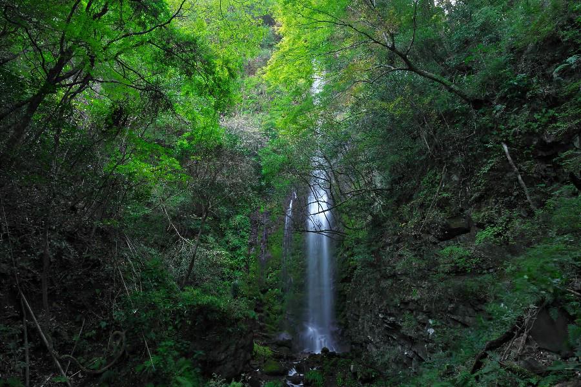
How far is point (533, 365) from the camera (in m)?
3.09
